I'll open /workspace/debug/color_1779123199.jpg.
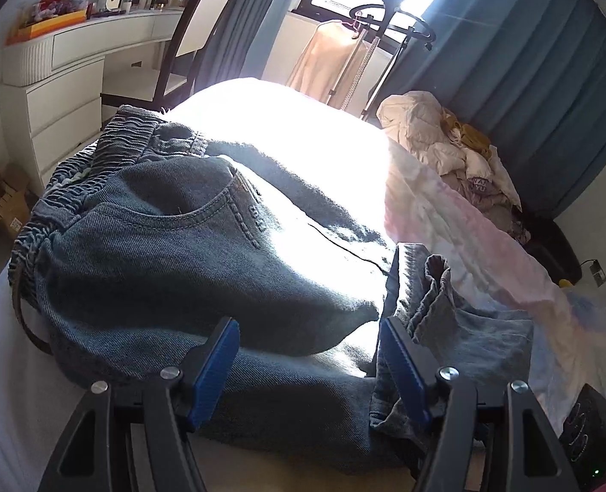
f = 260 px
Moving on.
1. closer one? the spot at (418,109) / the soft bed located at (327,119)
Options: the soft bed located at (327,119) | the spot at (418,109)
the soft bed located at (327,119)
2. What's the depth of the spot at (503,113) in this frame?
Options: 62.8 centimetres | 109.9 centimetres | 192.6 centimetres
109.9 centimetres
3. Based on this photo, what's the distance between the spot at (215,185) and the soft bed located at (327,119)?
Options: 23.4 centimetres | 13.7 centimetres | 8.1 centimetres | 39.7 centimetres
39.7 centimetres
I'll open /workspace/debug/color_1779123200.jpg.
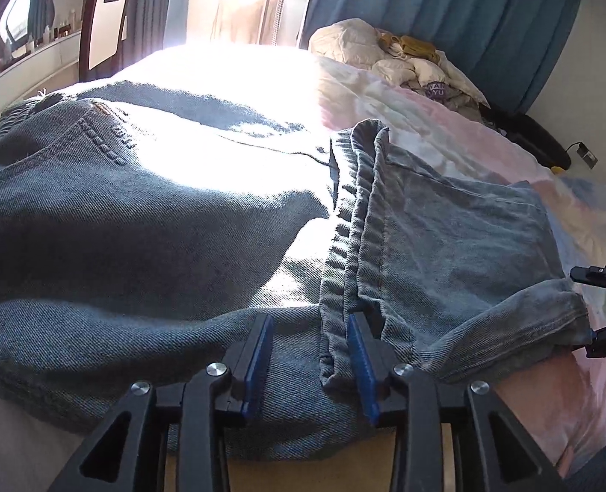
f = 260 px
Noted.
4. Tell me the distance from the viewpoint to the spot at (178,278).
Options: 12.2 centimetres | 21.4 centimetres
12.2 centimetres
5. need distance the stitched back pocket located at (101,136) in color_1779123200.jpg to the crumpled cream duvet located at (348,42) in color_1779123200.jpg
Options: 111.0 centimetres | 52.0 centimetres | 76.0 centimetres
111.0 centimetres
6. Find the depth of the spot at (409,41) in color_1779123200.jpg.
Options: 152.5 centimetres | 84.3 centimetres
84.3 centimetres
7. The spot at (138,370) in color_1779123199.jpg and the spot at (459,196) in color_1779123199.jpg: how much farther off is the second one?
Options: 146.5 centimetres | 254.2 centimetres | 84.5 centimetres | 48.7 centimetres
48.7 centimetres
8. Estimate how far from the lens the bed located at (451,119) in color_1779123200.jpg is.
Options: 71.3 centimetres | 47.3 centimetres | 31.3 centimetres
47.3 centimetres
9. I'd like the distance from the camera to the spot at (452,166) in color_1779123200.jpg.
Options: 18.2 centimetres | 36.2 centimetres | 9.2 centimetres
36.2 centimetres
